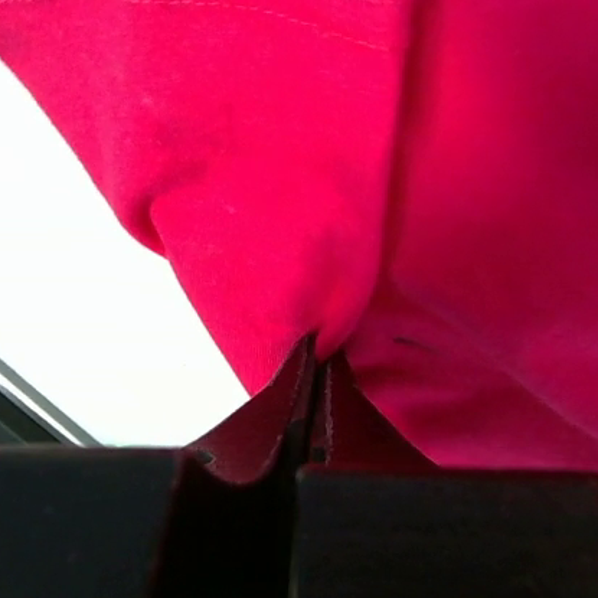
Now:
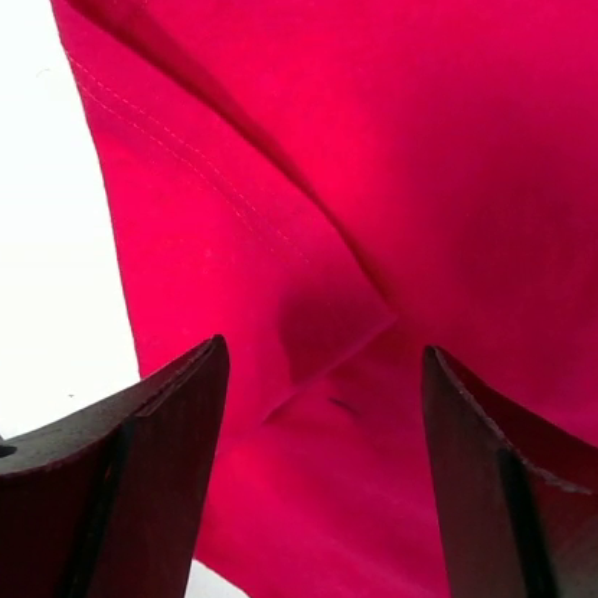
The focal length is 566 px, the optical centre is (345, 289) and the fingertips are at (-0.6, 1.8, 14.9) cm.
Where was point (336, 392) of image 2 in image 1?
[402, 331]
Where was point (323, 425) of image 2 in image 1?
[395, 372]
